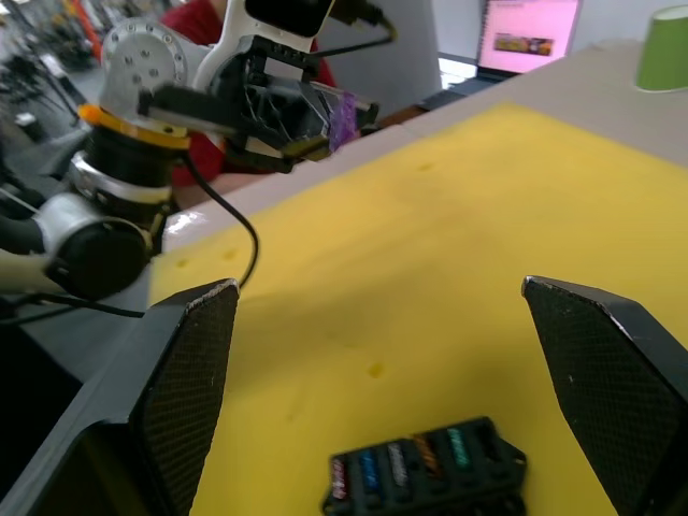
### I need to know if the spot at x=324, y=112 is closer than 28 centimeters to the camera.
Yes

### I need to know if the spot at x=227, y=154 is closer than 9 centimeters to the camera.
No

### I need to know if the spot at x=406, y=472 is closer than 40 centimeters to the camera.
Yes

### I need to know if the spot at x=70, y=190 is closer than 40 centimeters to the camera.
Yes

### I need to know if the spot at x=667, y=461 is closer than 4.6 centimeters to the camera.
No

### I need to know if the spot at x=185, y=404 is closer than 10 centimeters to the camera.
Yes

